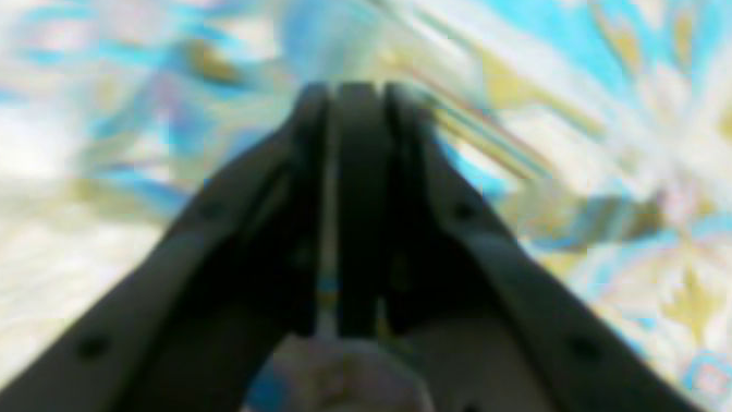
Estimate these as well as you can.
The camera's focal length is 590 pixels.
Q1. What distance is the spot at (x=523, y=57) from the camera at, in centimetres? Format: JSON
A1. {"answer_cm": 14.7}

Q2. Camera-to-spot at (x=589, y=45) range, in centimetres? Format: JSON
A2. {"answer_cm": 14.5}

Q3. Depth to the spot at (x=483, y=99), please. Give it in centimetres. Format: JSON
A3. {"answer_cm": 15.0}

